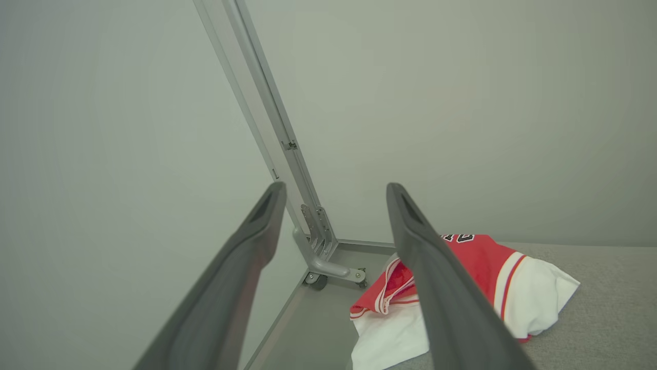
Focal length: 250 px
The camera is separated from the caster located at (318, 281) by 75.0 cm.
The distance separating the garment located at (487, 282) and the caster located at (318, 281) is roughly 55.8 cm.
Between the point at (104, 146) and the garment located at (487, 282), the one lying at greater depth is the point at (104, 146).
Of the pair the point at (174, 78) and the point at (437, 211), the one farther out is the point at (437, 211).
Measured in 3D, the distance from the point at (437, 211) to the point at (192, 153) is 58.4 cm.
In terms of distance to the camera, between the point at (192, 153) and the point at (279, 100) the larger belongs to the point at (279, 100).
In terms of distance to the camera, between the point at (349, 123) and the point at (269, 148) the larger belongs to the point at (269, 148).
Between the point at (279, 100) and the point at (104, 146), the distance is 37.5 cm.
